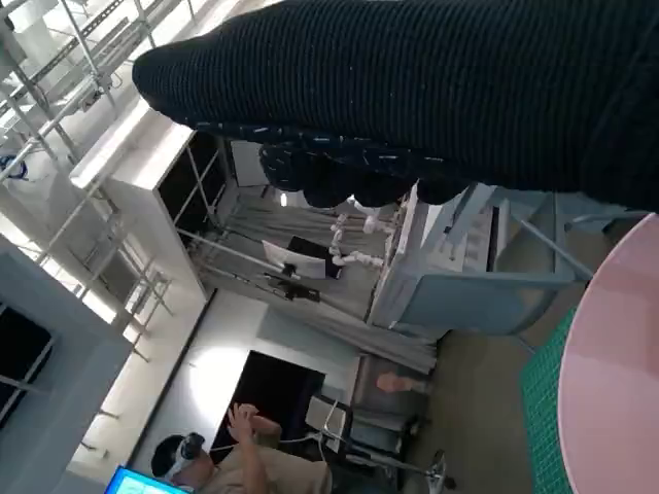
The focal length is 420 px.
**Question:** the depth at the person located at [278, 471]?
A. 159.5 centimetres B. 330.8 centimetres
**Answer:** A

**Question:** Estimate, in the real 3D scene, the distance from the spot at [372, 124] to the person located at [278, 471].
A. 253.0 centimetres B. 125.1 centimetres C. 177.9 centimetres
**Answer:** C

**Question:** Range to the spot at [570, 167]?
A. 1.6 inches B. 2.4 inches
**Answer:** B

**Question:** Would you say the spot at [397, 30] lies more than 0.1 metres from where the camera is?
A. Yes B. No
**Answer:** B

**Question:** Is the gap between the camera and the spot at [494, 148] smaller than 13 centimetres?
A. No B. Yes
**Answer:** B

